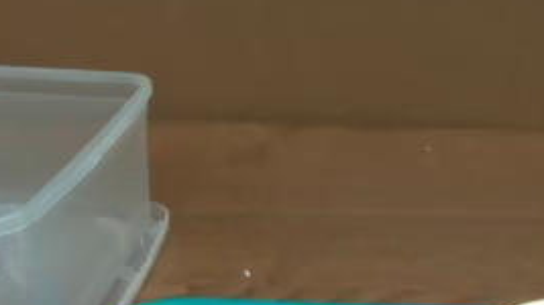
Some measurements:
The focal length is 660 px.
Query: Report the depth value at the surface at (x=274, y=163). Reply in plain English.
Result: Roughly 548 mm.
Query: Please report the distance between the lens and the surface at (x=135, y=64). Reply in plain English.
Result: 617 mm from the camera.
Query: please estimate depth for the surface at (x=481, y=43)
Reply in plain English.
Result: Looks like 574 mm.
Query: depth of the surface at (x=339, y=17)
Reply in plain English.
Result: About 579 mm from the camera.
Query: Pick the nearer of the surface at (x=1, y=23) and the surface at (x=420, y=265). Reply in plain English.
Result: The surface at (x=420, y=265) is closest.
Query: Estimate, in the real 3D scene, the distance from the surface at (x=481, y=43) to the surface at (x=339, y=17). Reply in plain English.
Result: The distance is about 127 mm.
Query: Distance of the surface at (x=170, y=49) from the lens? Reply in plain English.
Result: Close to 608 mm.
